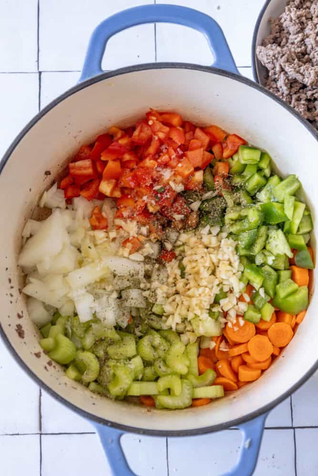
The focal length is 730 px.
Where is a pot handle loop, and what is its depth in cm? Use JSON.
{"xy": [151, 18], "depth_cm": 59.2}
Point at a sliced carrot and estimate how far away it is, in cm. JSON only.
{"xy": [241, 332], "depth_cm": 65.1}
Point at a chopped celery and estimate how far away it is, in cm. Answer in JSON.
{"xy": [178, 399], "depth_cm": 63.5}
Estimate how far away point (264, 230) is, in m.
0.65
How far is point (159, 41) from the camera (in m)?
0.74
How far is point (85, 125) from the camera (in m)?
0.65
